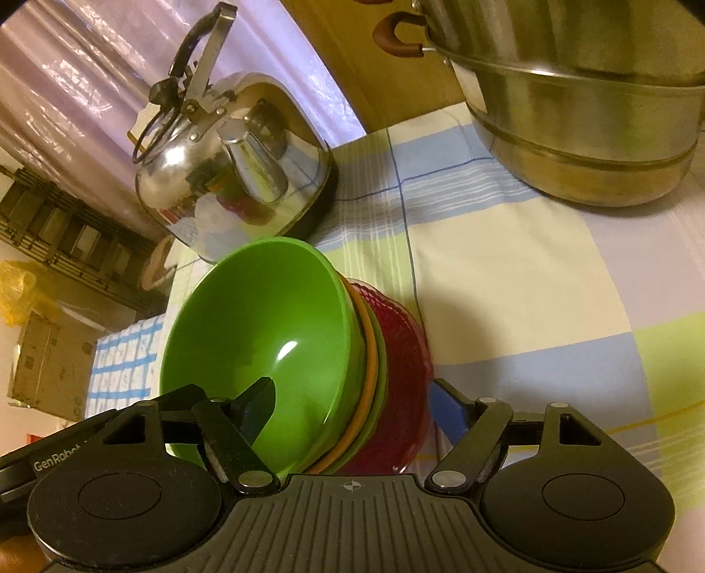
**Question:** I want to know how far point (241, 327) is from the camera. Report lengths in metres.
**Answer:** 0.220 m

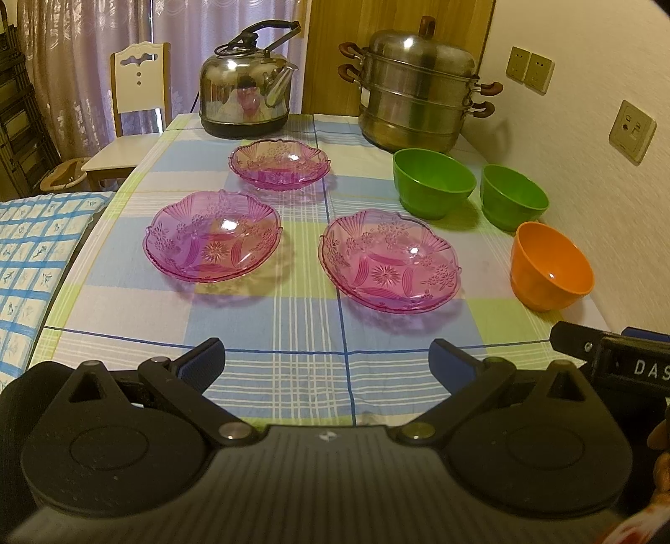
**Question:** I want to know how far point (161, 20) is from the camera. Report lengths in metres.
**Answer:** 1.041 m

